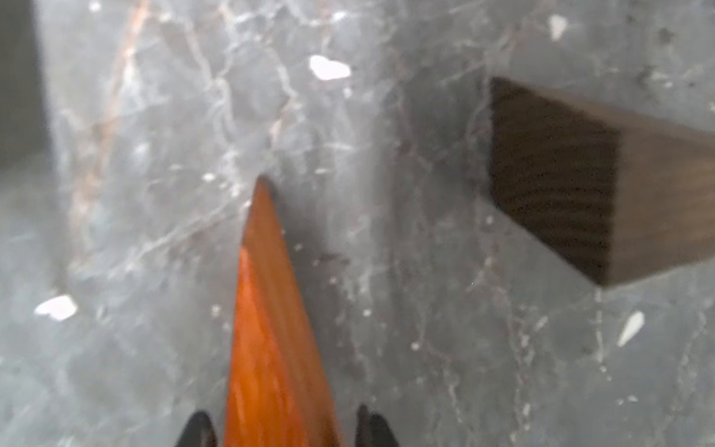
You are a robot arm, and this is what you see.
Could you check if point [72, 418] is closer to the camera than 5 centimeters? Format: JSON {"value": false}
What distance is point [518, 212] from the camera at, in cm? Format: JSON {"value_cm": 10.0}
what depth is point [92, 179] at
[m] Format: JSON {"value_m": 0.081}
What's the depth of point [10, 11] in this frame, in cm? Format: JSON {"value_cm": 6.7}
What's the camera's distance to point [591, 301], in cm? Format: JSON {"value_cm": 13.3}
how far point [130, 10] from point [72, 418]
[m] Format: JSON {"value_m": 0.070}
